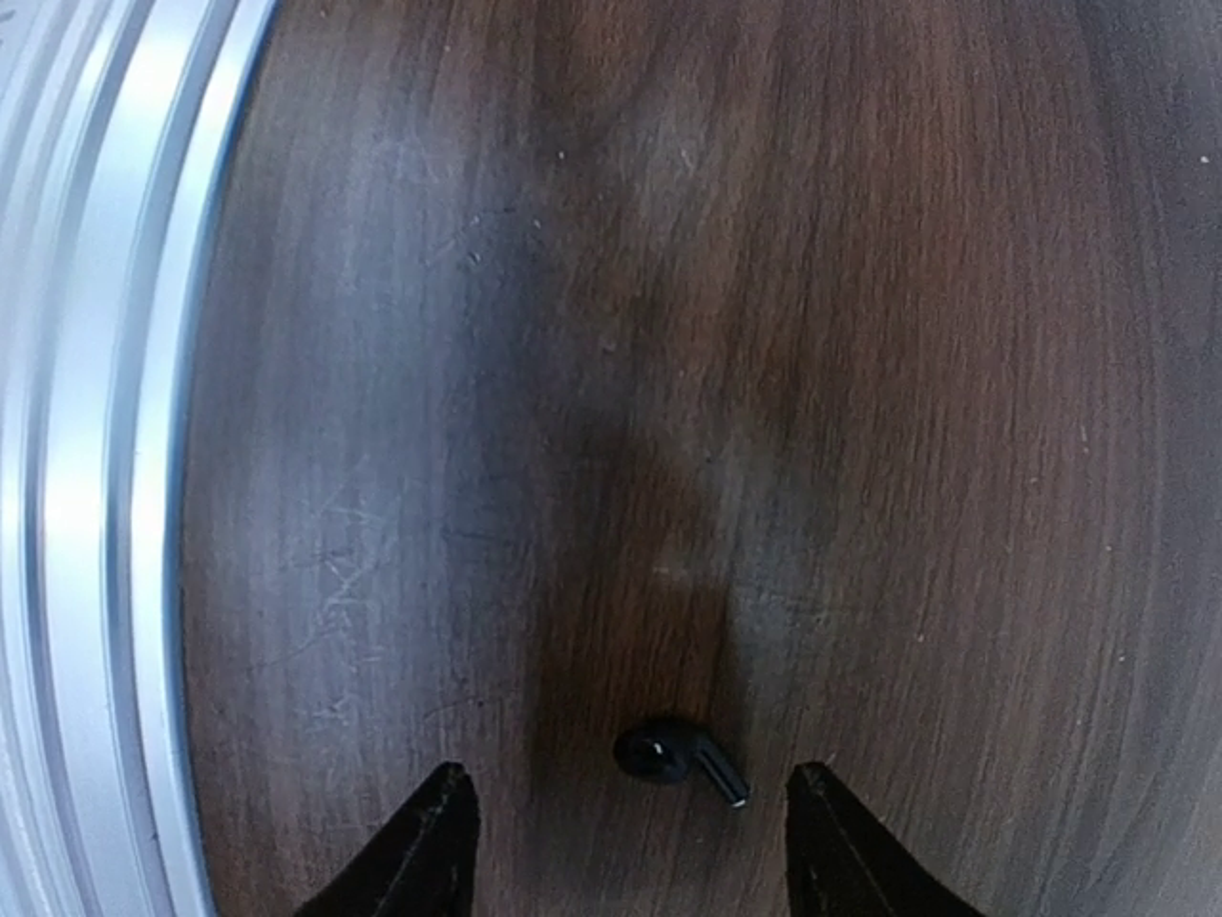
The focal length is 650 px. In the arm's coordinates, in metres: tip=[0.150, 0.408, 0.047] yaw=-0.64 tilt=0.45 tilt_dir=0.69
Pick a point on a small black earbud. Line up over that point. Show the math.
Small black earbud: pixel (655, 753)
Spot straight below the gripper: (610, 720)
Error right in the picture ~ 0.009 m
Error up in the picture ~ -0.005 m
Picture right, in the arm's axes = (cos(yaw), sin(yaw)) = (cos(-0.64), sin(-0.64)) = (0.802, -0.597)
Picture up, in the arm's axes = (-sin(yaw), cos(yaw)) = (0.597, 0.802)
Move = error right * picture right + error up * picture up = 0.009 * (0.802, -0.597) + (-0.005) * (0.597, 0.802) = (0.004, -0.009) m
New position = tip + move = (0.150, 0.408) + (0.004, -0.009) = (0.154, 0.399) m
Length of the move = sqrt(0.004**2 + (-0.009)**2) = 0.010 m
Lined up already (within 0.02 m)? 0.010 < 0.02, so yes
